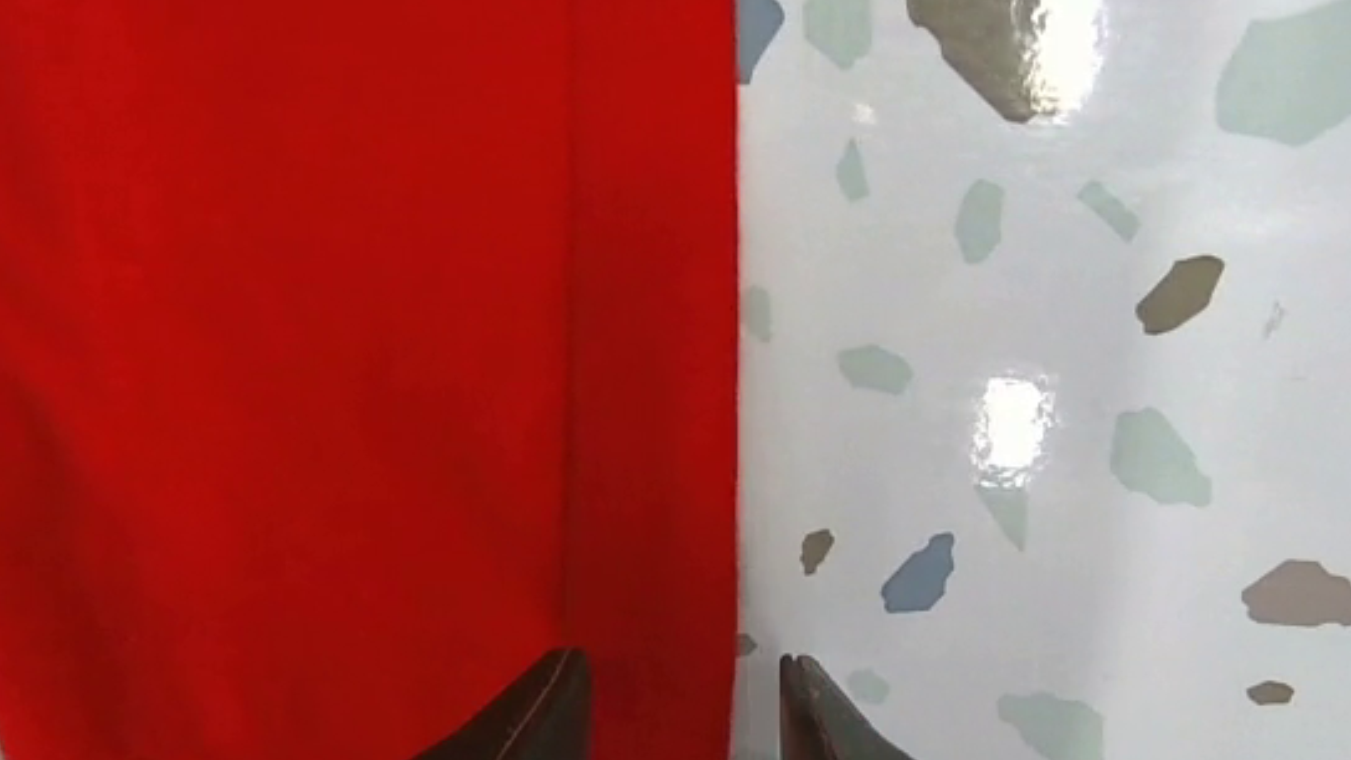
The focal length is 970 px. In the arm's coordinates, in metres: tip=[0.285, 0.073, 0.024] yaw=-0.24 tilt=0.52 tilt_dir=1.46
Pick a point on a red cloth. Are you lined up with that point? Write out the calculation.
Red cloth: at (331, 209)
Spot straight below the gripper: (692, 629)
Error right in the image ~ -0.054 m
Error up in the image ~ 0.067 m
Image right, in the arm's axes = (cos(yaw), sin(yaw)) = (cos(-0.24), sin(-0.24)) = (0.971, -0.238)
Image up, in the arm's axes = (-sin(yaw), cos(yaw)) = (0.238, 0.971)
Move = error right * image right + error up * image up = -0.054 * (0.971, -0.238) + 0.067 * (0.238, 0.971) = (-0.036, 0.078) m
Target = tip + move = (0.285, 0.073) + (-0.036, 0.078) = (0.249, 0.151) m
Distance to move = sqrt((-0.036)**2 + 0.078**2) = 0.086 m
Lined up (within 0.02 m)? 0.086 >= 0.02, so no
